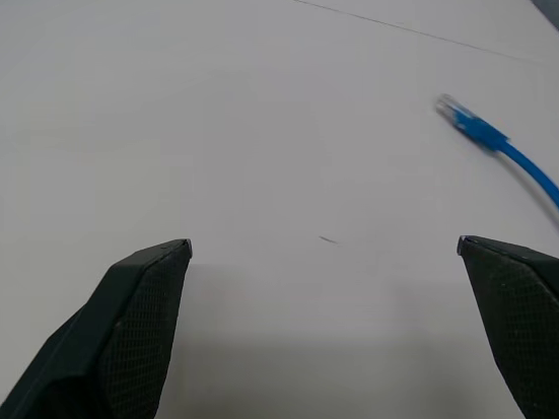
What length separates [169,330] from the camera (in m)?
0.086

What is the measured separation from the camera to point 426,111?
22.2 cm

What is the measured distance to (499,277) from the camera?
82 mm

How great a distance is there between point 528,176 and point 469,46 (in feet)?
0.483

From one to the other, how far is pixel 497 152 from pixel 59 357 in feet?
0.710

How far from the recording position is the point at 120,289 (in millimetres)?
69

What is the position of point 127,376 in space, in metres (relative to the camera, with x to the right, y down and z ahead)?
(-0.025, 0.027, 0.064)

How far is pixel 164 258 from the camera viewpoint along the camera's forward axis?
84mm

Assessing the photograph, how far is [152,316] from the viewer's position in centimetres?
7.5

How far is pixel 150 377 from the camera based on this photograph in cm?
7.3

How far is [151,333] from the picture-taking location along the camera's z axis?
74mm

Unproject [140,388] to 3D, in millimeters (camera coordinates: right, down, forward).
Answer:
(-24, 31, 68)

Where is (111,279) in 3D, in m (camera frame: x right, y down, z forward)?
(-0.031, 0.013, 0.073)

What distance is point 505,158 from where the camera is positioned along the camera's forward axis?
8.13 inches
